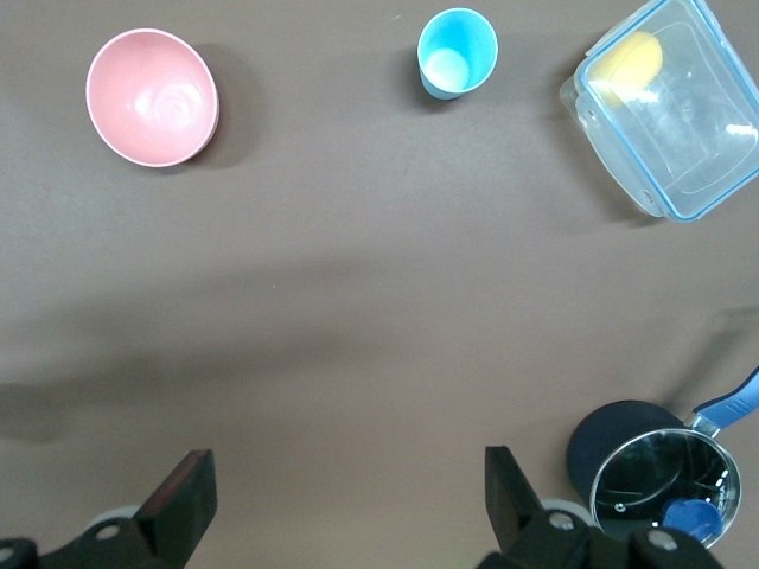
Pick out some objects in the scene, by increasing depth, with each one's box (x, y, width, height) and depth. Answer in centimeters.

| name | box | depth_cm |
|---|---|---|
| yellow object | [589, 31, 74, 76] | 45.8 |
| clear plastic container | [561, 0, 198, 222] | 46.6 |
| blue cup | [417, 8, 81, 92] | 49.9 |
| pink bowl | [85, 28, 133, 139] | 50.4 |

